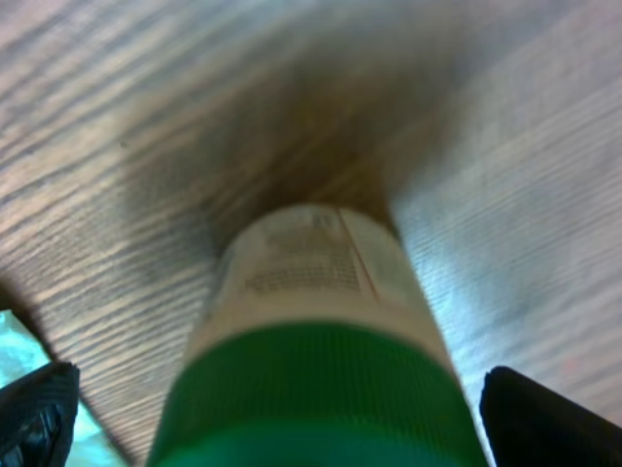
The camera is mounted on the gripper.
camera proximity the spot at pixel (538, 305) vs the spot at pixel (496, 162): The spot at pixel (496, 162)
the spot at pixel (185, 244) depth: 141 millimeters
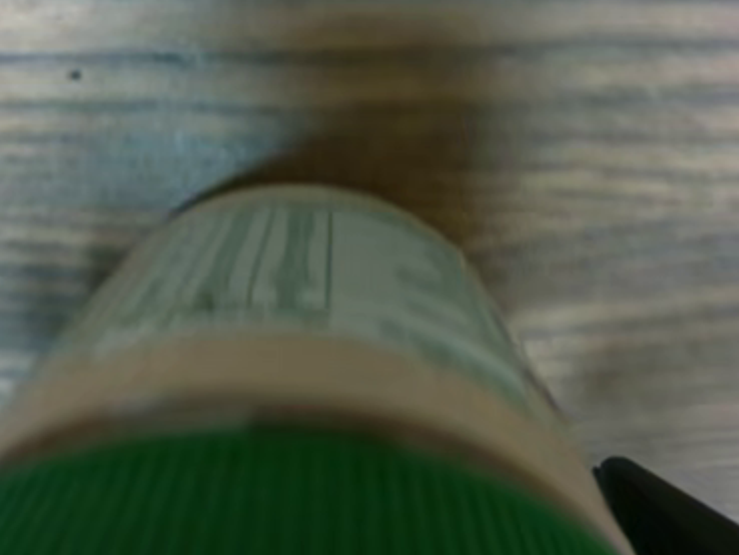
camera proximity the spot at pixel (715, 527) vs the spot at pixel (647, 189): The spot at pixel (715, 527)
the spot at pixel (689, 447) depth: 119 millimeters
